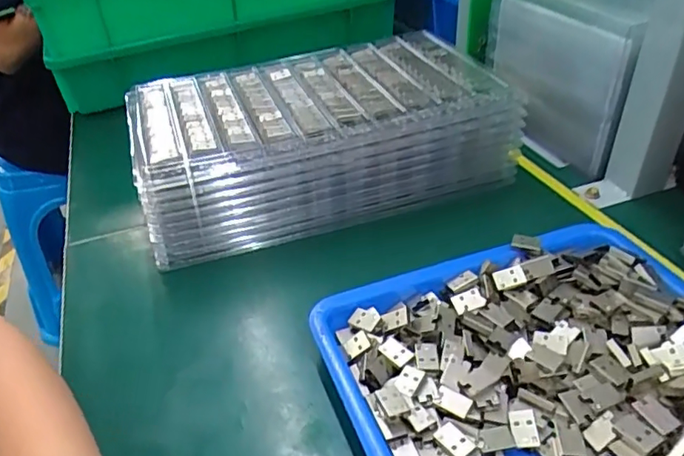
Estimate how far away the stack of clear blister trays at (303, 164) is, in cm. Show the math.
Endpoints: (133, 185), (516, 95)
Physical size ≈ 34.2 cm
Size in the image = √((516 - 133)² + (185 - 95)²) = 393 px
Focal length ≈ 560 px
Distance from the camera = focal length · physical size / size in the image = 560 · 34.2 / 393 = 48.7 cm
